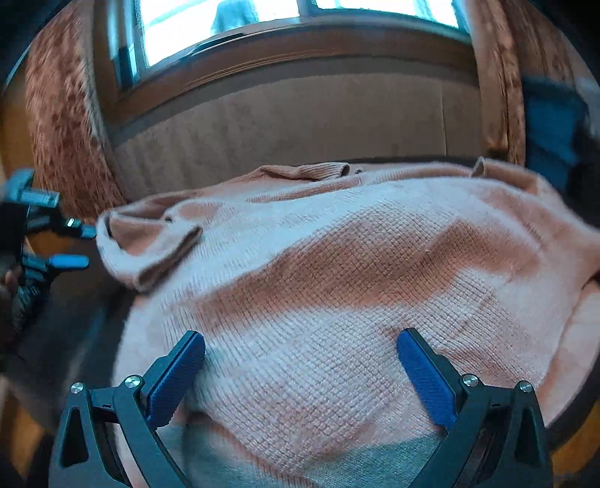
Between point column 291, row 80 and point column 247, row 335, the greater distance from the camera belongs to point column 291, row 80.
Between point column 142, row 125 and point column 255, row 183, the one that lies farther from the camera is point column 142, row 125.
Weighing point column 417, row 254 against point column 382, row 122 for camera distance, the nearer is point column 417, row 254.
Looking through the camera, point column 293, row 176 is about 14 inches away.
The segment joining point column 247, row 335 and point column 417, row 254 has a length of 4 inches.
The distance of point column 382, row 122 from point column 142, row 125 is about 30 inches.
